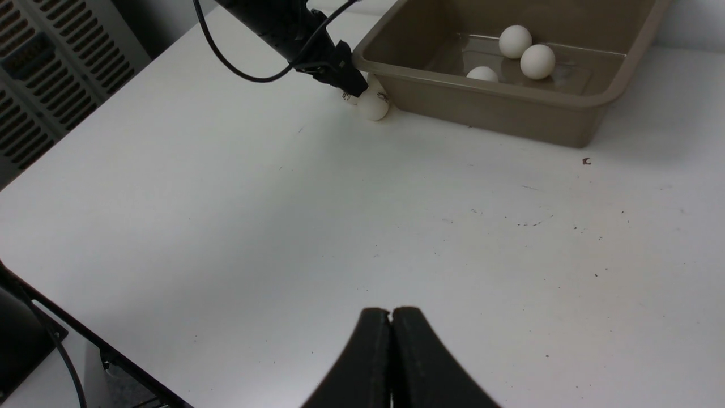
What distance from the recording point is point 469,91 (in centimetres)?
53.9

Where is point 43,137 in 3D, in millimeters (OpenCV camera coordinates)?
(-624, -142, 975)

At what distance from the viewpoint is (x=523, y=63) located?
61.8cm

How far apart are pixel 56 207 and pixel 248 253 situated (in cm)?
33.7

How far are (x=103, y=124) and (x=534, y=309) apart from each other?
0.724 m

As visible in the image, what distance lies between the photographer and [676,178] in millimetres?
497

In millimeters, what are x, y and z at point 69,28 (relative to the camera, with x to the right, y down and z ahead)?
(-568, -346, 964)

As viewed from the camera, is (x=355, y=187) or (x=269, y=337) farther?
(x=355, y=187)

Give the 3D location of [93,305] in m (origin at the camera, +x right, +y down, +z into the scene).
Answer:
(-0.318, 0.105, 0.586)

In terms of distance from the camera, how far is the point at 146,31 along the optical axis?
122.3 centimetres

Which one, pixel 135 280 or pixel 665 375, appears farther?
pixel 135 280

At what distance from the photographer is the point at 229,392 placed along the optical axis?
0.477 m

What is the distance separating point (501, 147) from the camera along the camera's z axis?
580 millimetres

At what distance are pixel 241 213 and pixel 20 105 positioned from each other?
1.946ft

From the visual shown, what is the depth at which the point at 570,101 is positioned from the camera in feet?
1.548

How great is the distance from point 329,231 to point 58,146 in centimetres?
53.2

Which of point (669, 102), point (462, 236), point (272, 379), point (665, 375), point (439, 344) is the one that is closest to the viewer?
point (439, 344)

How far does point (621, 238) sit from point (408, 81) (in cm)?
27.8

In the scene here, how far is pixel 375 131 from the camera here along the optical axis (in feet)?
2.142

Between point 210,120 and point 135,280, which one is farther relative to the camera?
point 210,120

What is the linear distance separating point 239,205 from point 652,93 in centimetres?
49.4

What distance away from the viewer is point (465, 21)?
0.713 m

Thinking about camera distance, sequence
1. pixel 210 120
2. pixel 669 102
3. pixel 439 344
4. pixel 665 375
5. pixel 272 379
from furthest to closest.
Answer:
pixel 210 120, pixel 669 102, pixel 272 379, pixel 665 375, pixel 439 344
